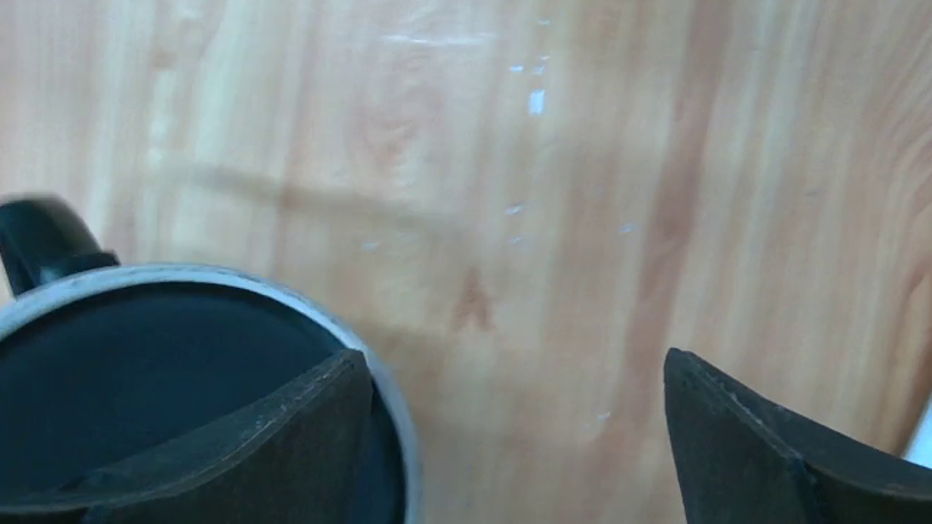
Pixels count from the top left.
- find the forward offset of the handle from the fingertips along the approach axis
- Around 0.025 m.
- L/R offset to the handle from the tips?
- Left 0.112 m.
